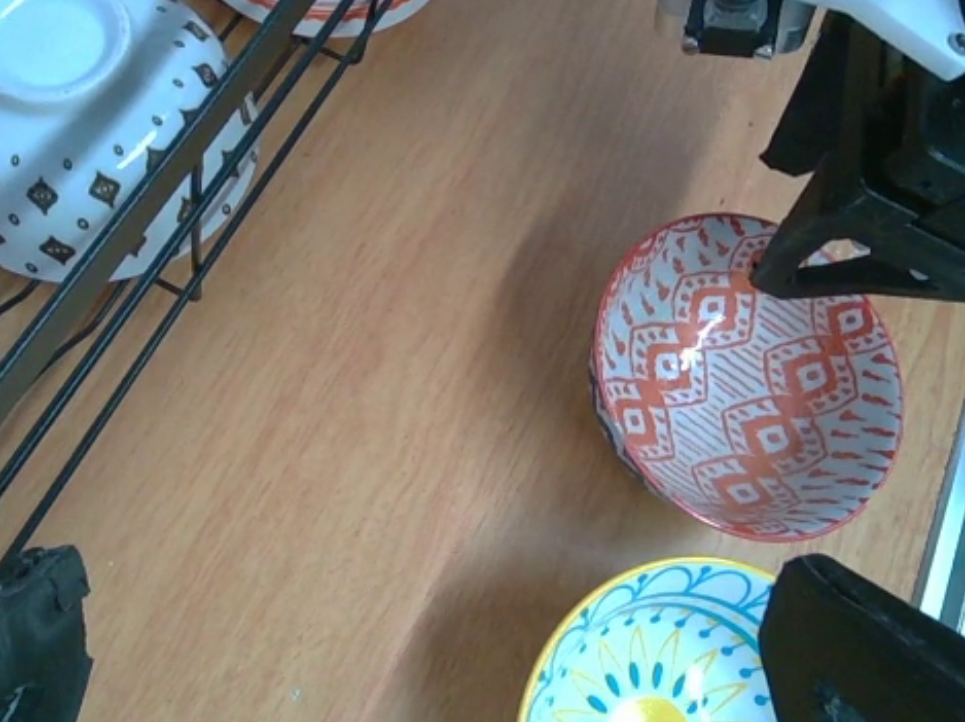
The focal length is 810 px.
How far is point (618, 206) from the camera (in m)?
0.36
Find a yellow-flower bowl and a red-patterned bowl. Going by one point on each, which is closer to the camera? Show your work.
Yellow-flower bowl: at (663, 712), depth ≈ 28.1 cm
Red-patterned bowl: at (745, 373), depth ≈ 32.7 cm
Depths: 28.1 < 32.7
Closer: yellow-flower bowl
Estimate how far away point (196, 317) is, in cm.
30.6
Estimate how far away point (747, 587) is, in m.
0.26
